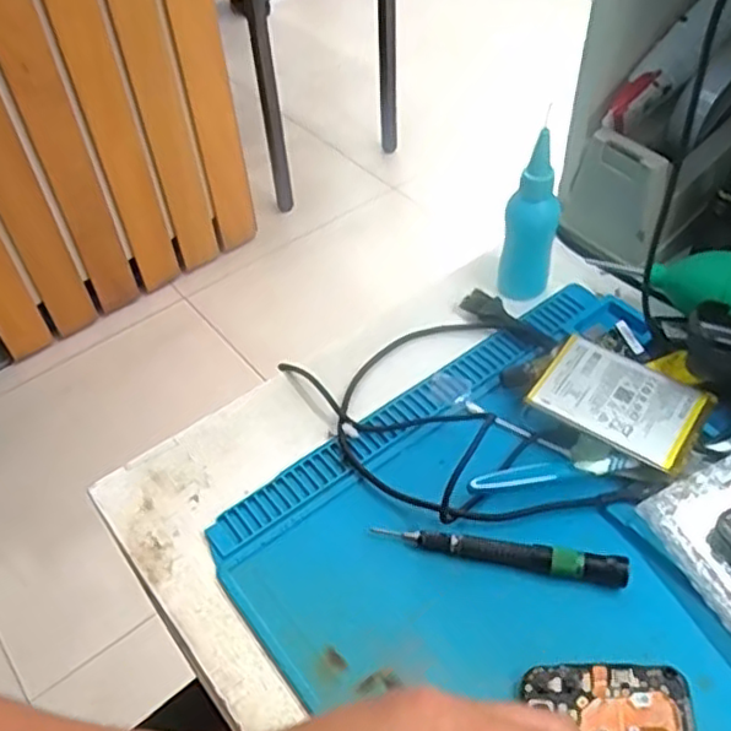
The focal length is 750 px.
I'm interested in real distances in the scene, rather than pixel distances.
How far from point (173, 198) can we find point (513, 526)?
1309 mm

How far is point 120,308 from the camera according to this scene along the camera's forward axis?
5.425 feet

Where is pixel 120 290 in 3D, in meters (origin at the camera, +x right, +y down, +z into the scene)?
(-0.536, -0.165, 1.635)

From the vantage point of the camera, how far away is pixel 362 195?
2.012 metres

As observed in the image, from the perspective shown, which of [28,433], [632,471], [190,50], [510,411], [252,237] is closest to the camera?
[632,471]

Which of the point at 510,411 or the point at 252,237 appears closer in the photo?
the point at 510,411

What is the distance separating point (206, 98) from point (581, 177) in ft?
3.424

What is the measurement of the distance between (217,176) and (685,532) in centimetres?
138.1

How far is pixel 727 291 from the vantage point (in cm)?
45.1

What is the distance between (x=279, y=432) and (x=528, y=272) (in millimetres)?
201

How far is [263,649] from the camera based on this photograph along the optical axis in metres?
0.374

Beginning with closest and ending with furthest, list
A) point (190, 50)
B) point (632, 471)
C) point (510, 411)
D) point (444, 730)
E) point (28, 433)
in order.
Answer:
point (444, 730)
point (632, 471)
point (510, 411)
point (190, 50)
point (28, 433)

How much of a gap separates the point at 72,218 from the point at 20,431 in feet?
1.473

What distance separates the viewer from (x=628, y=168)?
50.1 cm

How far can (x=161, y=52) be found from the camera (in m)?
1.253

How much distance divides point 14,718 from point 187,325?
138.9 cm

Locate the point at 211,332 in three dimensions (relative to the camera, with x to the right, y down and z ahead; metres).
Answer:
(-0.336, -0.071, 1.631)

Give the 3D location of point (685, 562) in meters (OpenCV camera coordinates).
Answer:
(0.161, 0.099, 0.376)

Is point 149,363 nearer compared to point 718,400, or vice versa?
point 718,400

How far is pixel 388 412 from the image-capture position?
18.35 inches

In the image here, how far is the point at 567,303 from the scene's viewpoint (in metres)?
0.520

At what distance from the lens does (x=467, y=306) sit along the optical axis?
0.524m

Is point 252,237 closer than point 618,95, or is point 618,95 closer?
point 618,95
